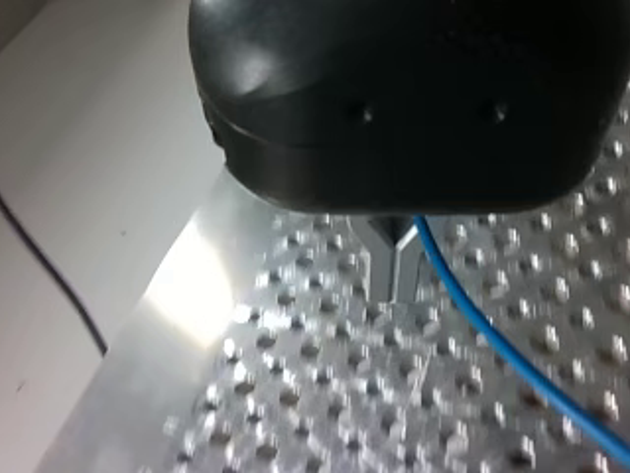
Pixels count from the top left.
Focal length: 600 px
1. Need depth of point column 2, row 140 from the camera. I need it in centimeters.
194.8 cm
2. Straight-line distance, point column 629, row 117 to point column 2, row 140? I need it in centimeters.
205.0 cm
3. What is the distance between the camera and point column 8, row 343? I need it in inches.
52.3 in
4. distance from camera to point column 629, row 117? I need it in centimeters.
23.9 cm
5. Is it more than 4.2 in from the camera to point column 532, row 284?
yes
